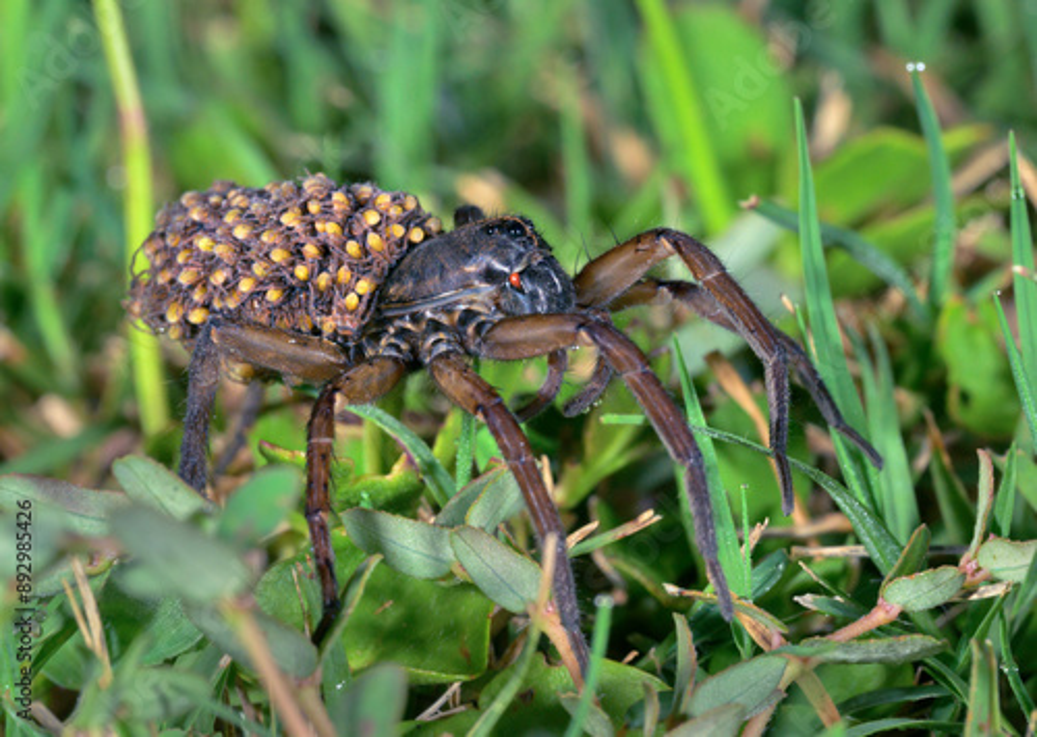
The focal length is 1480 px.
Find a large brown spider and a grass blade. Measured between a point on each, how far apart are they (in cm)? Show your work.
Large brown spider: pixel (436, 318), depth ≈ 9.2 cm
Grass blade: pixel (824, 312), depth ≈ 8.7 cm
Gap in the image plane ≈ 2.3 cm
Depth gap = 9.2 - 8.7 = 0.5 cm
Total distance = √(gap in the image plane² + depth gap²) = √(2.3² + 0.5²) = 2.4 cm
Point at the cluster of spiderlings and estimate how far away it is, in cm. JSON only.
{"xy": [274, 254], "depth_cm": 9.1}
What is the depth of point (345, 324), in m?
0.092
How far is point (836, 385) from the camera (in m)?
0.085
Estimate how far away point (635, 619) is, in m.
0.081
